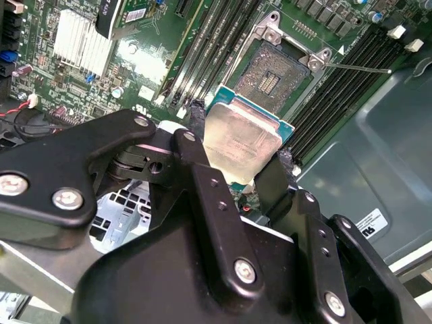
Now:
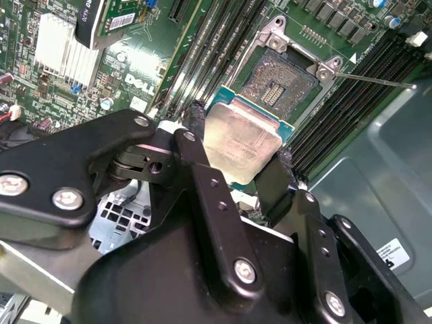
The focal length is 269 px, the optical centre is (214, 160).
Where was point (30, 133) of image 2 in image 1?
[46, 120]
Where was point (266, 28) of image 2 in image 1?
[262, 23]
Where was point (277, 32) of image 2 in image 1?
[272, 26]
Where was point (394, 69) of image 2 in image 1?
[378, 59]
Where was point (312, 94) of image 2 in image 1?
[305, 83]
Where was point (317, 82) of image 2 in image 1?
[309, 72]
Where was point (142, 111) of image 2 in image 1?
[150, 99]
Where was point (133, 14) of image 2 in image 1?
[144, 9]
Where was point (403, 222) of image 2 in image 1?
[383, 194]
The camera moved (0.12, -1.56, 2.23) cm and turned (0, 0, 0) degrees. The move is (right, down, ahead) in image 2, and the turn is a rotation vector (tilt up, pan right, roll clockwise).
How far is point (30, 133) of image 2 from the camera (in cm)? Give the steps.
Same point in image 1: (46, 120)
Lens distortion: small
Without the rotation = (46, 120) rotated by (0, 0, 0) degrees = (46, 120)
Disparity in x = 46 − 30 = 16 px
Pixels from centre = 46 − 214 = -168 px
Depth = (focal length × move right − pixels from centre × move ahead) / disparity = (269 × 0.12 − (-168) × 2.23) / 16 = (32.28 − (-374.64)) / 16 = 406.92 / 16 = 25.4 cm
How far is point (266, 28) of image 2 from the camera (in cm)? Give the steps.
Same point in image 1: (262, 23)
Lens distortion: small
Without the rotation = (262, 23) rotated by (0, 0, 0) degrees = (262, 23)
Disparity in y = 23 − 28 = -5 px, too small to triangulate
Estimated depth ≈ 19.6 cm
